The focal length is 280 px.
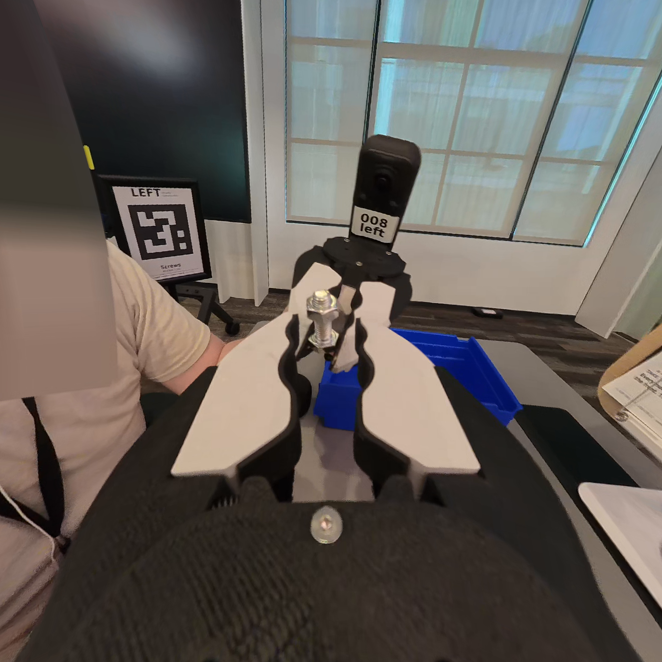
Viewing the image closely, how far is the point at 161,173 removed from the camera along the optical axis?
129.9 centimetres

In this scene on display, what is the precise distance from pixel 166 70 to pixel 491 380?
5.316 ft

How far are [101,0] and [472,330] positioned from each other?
2952mm

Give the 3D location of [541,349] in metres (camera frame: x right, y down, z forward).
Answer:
(1.780, 0.153, 2.352)

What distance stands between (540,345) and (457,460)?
2947 mm

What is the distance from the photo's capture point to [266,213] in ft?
9.02

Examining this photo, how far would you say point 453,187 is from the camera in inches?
103.49

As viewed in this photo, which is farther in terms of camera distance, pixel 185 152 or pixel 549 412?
pixel 185 152

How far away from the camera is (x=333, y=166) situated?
8.585 feet

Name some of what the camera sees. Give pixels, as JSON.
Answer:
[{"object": "blue bin", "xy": [462, 376]}]

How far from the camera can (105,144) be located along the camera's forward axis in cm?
124.9

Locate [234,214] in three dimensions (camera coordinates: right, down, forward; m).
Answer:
(-0.475, -0.572, 1.369)

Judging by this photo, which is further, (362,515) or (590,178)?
(590,178)

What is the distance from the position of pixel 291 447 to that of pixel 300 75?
3.16 metres

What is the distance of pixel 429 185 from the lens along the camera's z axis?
2.63m

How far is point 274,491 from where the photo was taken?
1.180 feet

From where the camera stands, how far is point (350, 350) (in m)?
0.16

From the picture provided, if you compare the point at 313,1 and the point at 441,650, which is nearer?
the point at 441,650
